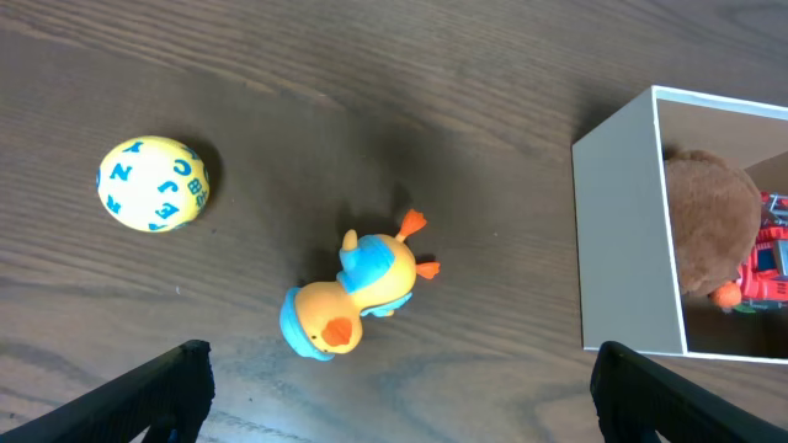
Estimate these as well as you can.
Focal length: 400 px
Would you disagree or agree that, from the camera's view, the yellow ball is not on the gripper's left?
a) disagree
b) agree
a
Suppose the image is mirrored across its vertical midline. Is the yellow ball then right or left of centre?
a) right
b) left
a
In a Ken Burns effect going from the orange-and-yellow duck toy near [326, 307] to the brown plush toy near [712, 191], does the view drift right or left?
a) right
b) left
a
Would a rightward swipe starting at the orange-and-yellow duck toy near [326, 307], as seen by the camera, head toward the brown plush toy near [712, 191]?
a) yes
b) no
a
